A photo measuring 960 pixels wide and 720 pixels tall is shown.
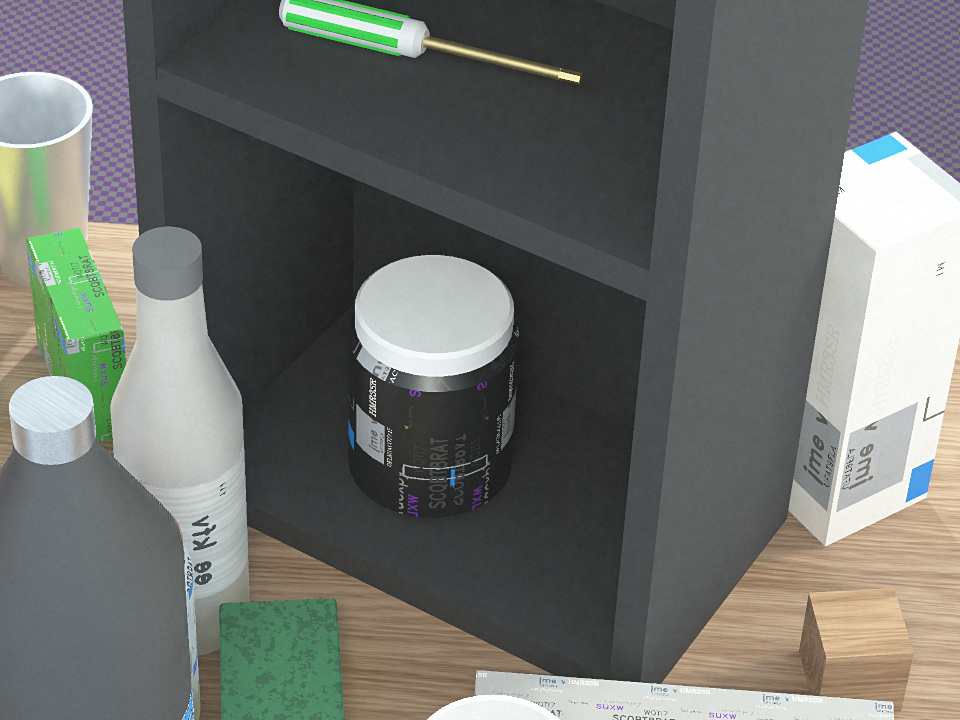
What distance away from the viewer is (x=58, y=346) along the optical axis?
135.4cm

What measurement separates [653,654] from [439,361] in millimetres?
171

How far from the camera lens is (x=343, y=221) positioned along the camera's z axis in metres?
1.389

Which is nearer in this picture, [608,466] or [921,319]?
[921,319]

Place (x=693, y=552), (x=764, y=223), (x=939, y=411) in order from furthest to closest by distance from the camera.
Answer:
(x=939, y=411)
(x=693, y=552)
(x=764, y=223)

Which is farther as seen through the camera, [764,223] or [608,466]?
[608,466]

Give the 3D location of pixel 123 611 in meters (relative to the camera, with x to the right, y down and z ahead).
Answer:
(-0.132, 0.093, 0.966)

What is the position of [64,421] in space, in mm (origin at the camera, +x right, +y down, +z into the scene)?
(-148, 22, 934)

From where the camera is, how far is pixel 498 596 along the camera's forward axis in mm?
1279

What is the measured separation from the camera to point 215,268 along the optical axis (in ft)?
4.222

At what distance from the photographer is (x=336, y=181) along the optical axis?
1.364 metres

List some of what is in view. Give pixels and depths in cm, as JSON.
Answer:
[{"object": "jar", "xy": [432, 386], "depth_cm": 125.3}]

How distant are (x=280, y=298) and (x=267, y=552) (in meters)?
0.135

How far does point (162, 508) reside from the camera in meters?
1.001

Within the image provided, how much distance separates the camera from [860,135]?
9.517ft

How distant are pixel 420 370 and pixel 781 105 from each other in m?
0.249

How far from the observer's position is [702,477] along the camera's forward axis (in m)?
1.191

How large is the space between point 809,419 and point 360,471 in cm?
22.6
